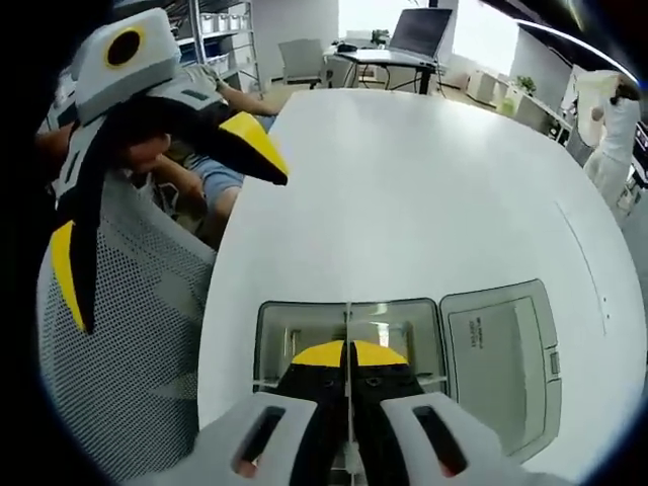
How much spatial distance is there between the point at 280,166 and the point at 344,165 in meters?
0.198

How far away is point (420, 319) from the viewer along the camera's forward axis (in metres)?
0.136

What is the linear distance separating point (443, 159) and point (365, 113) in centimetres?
20.3

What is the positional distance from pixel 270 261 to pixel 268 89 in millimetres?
4005

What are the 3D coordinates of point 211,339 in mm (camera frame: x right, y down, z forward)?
(-118, 85, 155)

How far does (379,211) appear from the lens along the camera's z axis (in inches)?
9.17

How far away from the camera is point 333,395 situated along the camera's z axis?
0.199 feet

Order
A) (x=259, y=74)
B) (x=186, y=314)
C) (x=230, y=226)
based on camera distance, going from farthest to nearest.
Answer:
(x=259, y=74) → (x=230, y=226) → (x=186, y=314)

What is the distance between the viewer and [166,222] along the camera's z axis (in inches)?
6.08

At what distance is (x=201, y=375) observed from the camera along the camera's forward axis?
135 mm

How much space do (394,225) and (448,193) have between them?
3.97 inches

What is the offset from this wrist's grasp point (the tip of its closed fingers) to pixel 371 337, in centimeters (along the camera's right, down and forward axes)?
(1.2, 1.6, 2.9)

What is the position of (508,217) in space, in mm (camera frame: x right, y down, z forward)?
(238, -42, 233)

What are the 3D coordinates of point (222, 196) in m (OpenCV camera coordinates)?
(-0.369, -0.154, 0.578)

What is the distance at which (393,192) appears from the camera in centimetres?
25.0

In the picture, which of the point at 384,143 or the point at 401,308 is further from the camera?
the point at 384,143

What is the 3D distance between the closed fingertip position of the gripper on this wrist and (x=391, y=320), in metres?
0.044

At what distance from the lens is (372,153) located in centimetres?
29.8

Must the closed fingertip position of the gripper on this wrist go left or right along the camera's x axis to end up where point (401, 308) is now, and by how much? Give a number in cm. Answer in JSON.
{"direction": "right", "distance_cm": 2.9}

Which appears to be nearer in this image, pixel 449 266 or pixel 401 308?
pixel 401 308

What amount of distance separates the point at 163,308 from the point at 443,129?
546 mm

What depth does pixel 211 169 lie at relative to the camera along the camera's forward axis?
24.87 inches

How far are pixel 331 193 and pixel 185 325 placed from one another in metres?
0.222

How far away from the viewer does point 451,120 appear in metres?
0.400

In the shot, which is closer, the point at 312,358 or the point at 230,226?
the point at 312,358

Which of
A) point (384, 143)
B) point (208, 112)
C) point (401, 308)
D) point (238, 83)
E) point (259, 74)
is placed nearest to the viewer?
point (208, 112)

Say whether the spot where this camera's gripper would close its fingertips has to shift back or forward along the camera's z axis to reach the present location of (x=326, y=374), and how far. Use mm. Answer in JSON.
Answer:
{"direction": "back", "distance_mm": 54}
